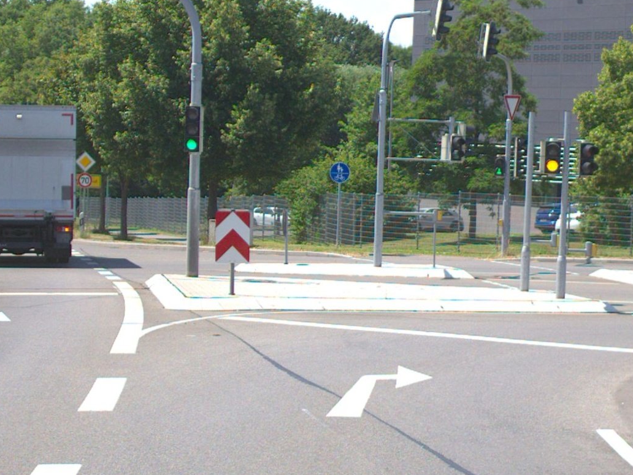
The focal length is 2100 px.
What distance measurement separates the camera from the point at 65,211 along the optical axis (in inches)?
1843

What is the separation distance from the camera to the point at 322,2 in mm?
71511

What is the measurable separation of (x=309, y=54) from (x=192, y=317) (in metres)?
45.9

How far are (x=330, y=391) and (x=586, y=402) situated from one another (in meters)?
2.15

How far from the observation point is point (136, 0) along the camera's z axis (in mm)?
71162

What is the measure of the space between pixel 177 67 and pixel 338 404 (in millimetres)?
54556

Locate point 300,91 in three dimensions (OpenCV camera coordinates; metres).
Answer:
(-0.53, -4.86, 70.33)

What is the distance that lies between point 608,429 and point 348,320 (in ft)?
42.0

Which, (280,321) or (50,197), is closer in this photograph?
(280,321)

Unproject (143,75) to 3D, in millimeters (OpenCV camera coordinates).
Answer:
(-5669, -5263, 68975)

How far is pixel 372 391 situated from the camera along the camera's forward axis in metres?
16.9

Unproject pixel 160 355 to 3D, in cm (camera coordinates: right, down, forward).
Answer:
(-152, 115, 2050)

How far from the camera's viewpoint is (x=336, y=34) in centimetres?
7236

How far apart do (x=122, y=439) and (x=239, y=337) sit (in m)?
10.5

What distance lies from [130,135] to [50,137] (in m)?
24.0

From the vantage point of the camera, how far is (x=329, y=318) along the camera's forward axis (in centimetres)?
2775

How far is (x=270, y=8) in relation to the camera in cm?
7042

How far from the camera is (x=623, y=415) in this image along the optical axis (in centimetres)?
1516

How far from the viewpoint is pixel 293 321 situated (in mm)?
26875
